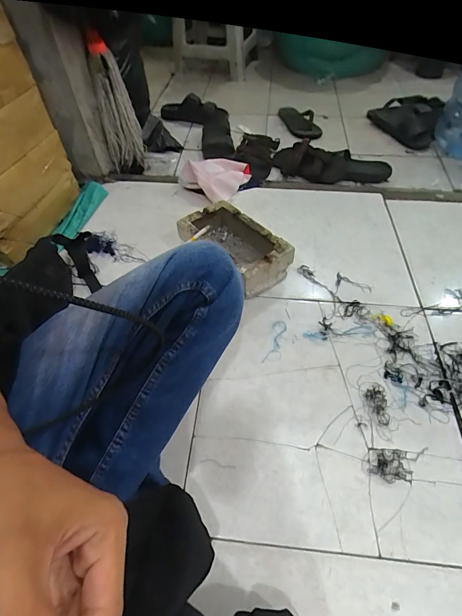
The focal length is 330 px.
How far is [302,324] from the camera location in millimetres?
620

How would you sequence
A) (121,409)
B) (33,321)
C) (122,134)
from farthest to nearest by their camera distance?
(122,134)
(33,321)
(121,409)

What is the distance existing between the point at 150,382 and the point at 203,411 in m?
0.18

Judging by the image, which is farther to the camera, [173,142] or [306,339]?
[173,142]

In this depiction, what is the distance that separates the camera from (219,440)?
1.609 ft

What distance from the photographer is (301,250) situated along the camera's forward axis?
29.74 inches

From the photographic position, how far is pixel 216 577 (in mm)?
382

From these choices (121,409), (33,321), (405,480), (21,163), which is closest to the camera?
(121,409)

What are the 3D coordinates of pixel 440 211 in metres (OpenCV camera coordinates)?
(0.518, -0.239, 0.824)

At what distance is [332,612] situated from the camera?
1.213ft

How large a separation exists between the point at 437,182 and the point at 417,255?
48.8 cm

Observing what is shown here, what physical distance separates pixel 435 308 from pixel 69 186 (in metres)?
0.85

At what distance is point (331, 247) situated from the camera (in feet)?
2.41

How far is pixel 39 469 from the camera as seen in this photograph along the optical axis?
19.3cm

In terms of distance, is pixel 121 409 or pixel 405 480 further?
pixel 405 480

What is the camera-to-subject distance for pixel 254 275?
0.60 m

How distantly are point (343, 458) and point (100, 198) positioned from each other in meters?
0.80

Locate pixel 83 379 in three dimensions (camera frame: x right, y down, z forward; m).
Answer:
(-0.154, 0.074, 0.349)

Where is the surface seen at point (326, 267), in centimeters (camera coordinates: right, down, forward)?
(20.3, -8.6, 70.5)

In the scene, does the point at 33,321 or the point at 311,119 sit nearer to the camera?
the point at 33,321

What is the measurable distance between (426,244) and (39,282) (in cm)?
82.1

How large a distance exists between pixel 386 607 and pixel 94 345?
436 mm

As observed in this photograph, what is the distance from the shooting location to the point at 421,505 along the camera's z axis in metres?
0.44
